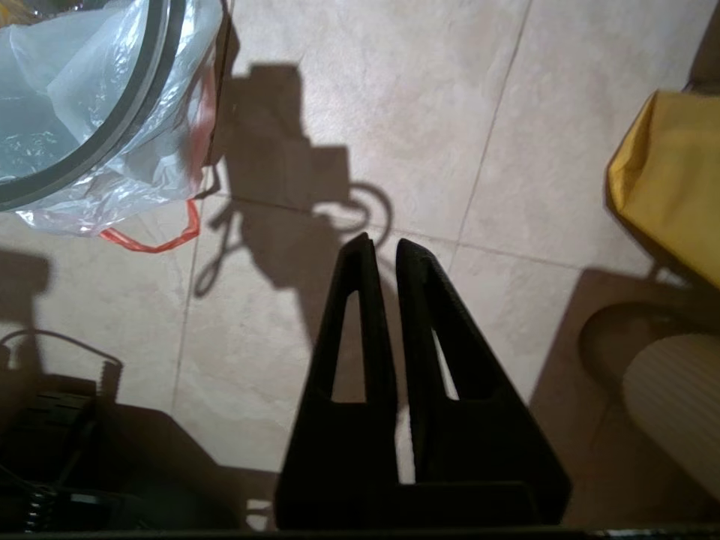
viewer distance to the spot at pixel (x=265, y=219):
0.560 m.
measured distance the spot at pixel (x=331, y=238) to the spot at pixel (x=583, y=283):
0.338 m.
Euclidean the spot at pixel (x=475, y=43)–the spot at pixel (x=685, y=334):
0.407 m.
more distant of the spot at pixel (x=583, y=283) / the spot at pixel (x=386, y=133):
The spot at pixel (x=583, y=283).
